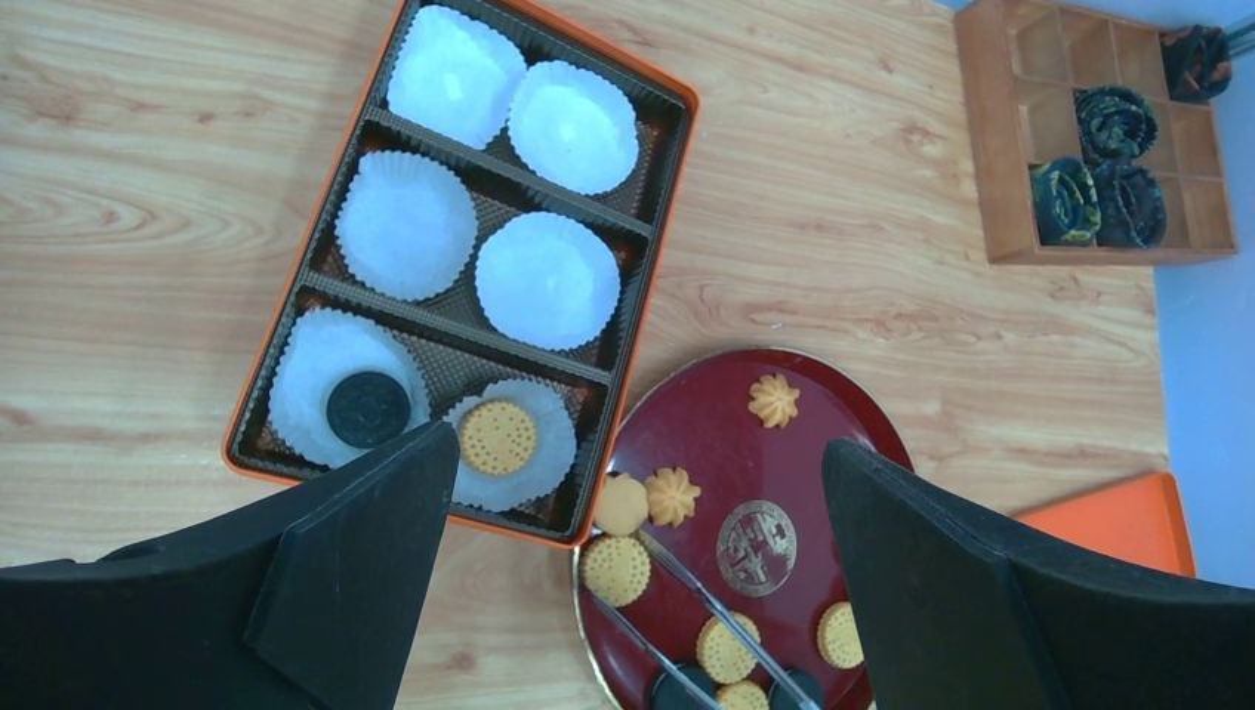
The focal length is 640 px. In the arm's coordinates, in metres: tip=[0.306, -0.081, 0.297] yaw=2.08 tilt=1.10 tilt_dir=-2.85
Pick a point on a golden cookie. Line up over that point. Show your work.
Golden cookie: pixel (499, 428)
Going straight down, the gripper lands at: (466, 461)
Error right in the picture ≈ 0.017 m
Error up in the picture ≈ 0.022 m
Picture right, in the arm's axes = (cos(yaw), sin(yaw)) = (cos(2.08), sin(2.08)) = (-0.487, 0.873)
Picture up, in the arm's axes = (-sin(yaw), cos(yaw)) = (-0.873, -0.487)
Move = error right * picture right + error up * picture up = 0.017 * (-0.487, 0.873) + 0.022 * (-0.873, -0.487) = (-0.027, 0.004) m
Goal = tip + move = (0.306, -0.081) + (-0.027, 0.004) = (0.279, -0.077) m
Distance to move = sqrt((-0.027)^2 + 0.004^2) = 0.027 m
Lined up already (within 0.02 m)? 0.027 >= 0.02, so no
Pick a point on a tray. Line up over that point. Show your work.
Tray: pixel (468, 355)
Going straight down, the gripper lands at: (466, 461)
Error right in the picture ≈ -0.005 m
Error up in the picture ≈ 0.067 m
Picture right, in the arm's axes = (cos(yaw), sin(yaw)) = (cos(2.08), sin(2.08)) = (-0.487, 0.873)
Picture up, in the arm's axes = (-sin(yaw), cos(yaw)) = (-0.873, -0.487)
Move = error right * picture right + error up * picture up = -0.005 * (-0.487, 0.873) + 0.067 * (-0.873, -0.487) = (-0.056, -0.037) m
Goal = tip + move = (0.306, -0.081) + (-0.056, -0.037) = (0.250, -0.118) m
Distance to move = sqrt((-0.056)^2 + (-0.037)^2) = 0.067 m
Lined up already (within 0.02 m)? 0.067 >= 0.02, so no
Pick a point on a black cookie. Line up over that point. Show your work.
Black cookie: pixel (367, 403)
Going straight down, the gripper lands at: (466, 461)
Error right in the picture ≈ -0.062 m
Error up in the picture ≈ 0.032 m
Picture right, in the arm's axes = (cos(yaw), sin(yaw)) = (cos(2.08), sin(2.08)) = (-0.487, 0.873)
Picture up, in the arm's axes = (-sin(yaw), cos(yaw)) = (-0.873, -0.487)
Move = error right * picture right + error up * picture up = -0.062 * (-0.487, 0.873) + 0.032 * (-0.873, -0.487) = (0.002, -0.070) m
Goal = tip + move = (0.306, -0.081) + (0.002, -0.070) = (0.308, -0.151) m
Distance to move = sqrt(0.002^2 + (-0.070)^2) = 0.070 m
Lined up already (within 0.02 m)? 0.070 >= 0.02, so no
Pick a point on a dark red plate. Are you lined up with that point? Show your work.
Dark red plate: pixel (755, 546)
Going straight down, the gripper lands at: (466, 461)
Error right in the picture ≈ 0.215 m
Error up in the picture ≈ -0.057 m
Picture right, in the arm's axes = (cos(yaw), sin(yaw)) = (cos(2.08), sin(2.08)) = (-0.487, 0.873)
Picture up, in the arm's axes = (-sin(yaw), cos(yaw)) = (-0.873, -0.487)
Move = error right * picture right + error up * picture up = 0.215 * (-0.487, 0.873) + (-0.057) * (-0.873, -0.487) = (-0.055, 0.215) m
Goal = tip + move = (0.306, -0.081) + (-0.055, 0.215) = (0.251, 0.134) m
Distance to move = sqrt((-0.055)^2 + 0.215^2) = 0.222 m
Lined up (within 0.02 m)? 0.222 >= 0.02, so no
